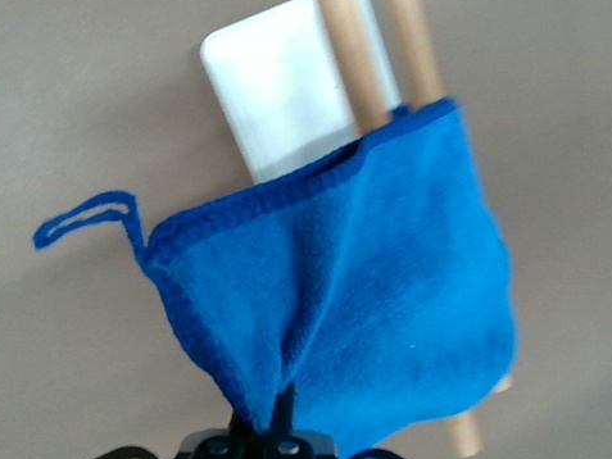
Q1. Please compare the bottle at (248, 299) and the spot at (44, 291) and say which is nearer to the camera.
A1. Not found.

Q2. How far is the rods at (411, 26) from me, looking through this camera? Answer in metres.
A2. 0.326

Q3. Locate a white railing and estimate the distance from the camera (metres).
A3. Not in the image.

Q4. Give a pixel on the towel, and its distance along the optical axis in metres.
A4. (357, 290), 0.208 metres

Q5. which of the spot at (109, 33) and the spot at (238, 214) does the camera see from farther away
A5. spot at (109, 33)

